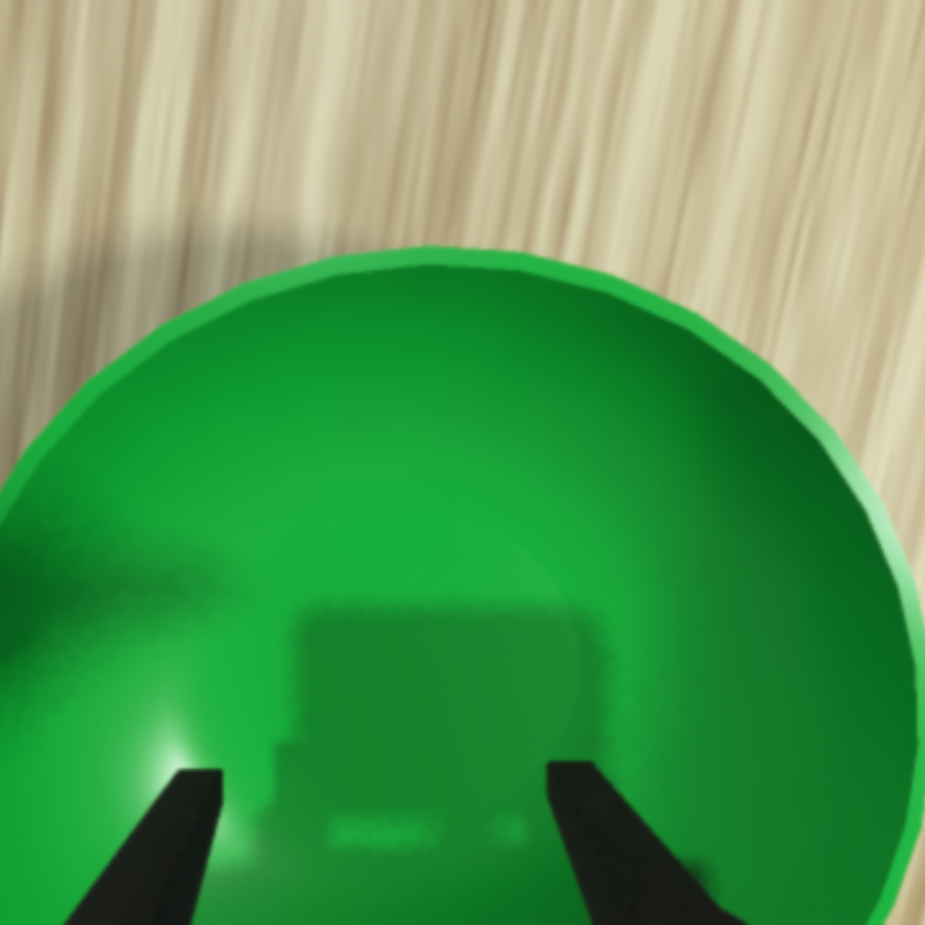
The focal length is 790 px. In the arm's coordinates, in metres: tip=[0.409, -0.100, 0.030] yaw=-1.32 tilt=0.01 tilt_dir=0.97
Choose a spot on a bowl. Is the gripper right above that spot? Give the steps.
Bowl: pixel (435, 610)
Going straight down, the gripper lands at: (379, 629)
Gap right in the picture ≈ 0.013 m
Gap up in the picture ≈ 0.005 m
Picture right, in the arm's axes = (cos(yaw), sin(yaw)) = (cos(-1.32), sin(-1.32)) = (0.248, -0.969)
Picture up, in the arm's axes = (-sin(yaw), cos(yaw)) = (0.969, 0.248)
Move = gap right × picture right + gap up × picture up = 0.013 × (0.248, -0.969) + 0.005 × (0.969, 0.248) = (0.008, -0.011) m
Goal = tip + move = (0.409, -0.100) + (0.008, -0.011) = (0.417, -0.111) m
Distance to move = √(0.008² + (-0.011)²) = 0.014 m
Lined up (within 0.02 m)? 0.014 < 0.02, so yes
